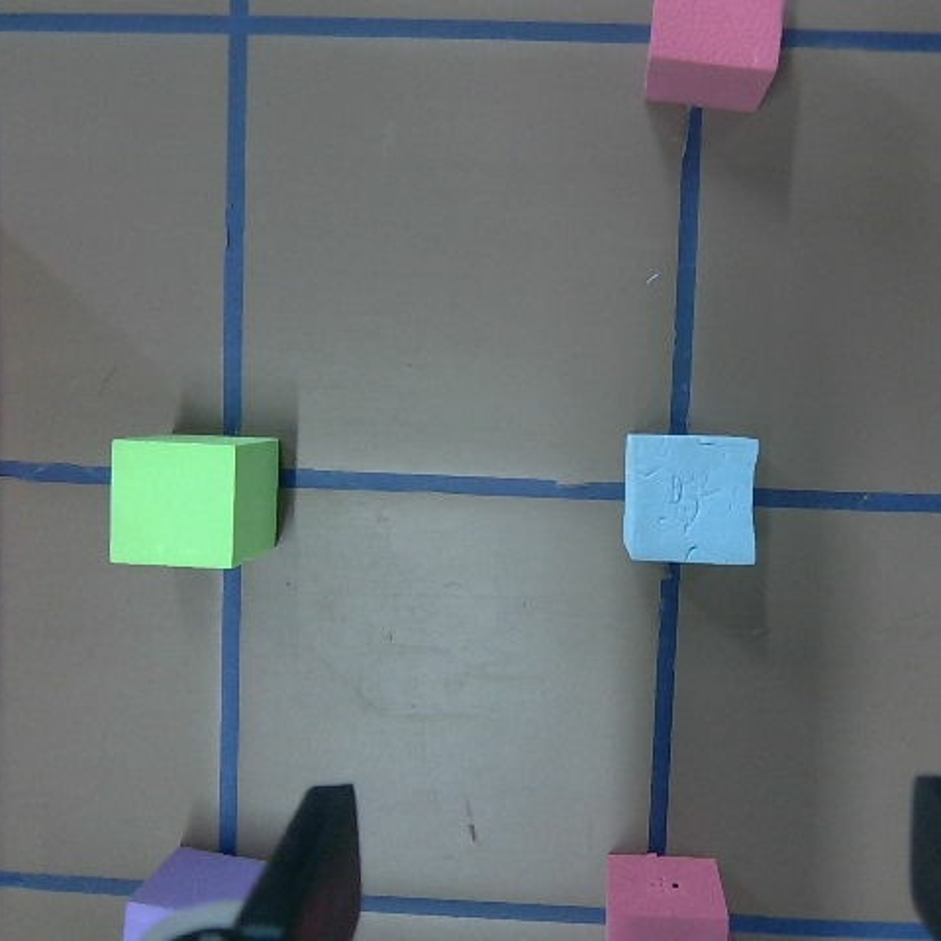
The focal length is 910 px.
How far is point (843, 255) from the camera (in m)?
0.480
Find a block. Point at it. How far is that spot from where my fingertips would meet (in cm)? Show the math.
Where the fingertips would meet: at (628, 800), depth ~ 16.0 cm
Block: at (193, 495), depth ~ 43.6 cm
Forward = object depth - fingertip depth = 43.6 - 16.0 = 27.6 cm
Right of the fingertips ~ -18.7 cm
Down from the fingertips ~ -4.8 cm
Total distance = sqrt(forward**2 + right**2 + down**2) = sqrt(27.6**2 + (-18.7)**2 + (-4.8)**2) = 33.7 cm
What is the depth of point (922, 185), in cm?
47.6
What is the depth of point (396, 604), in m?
0.500
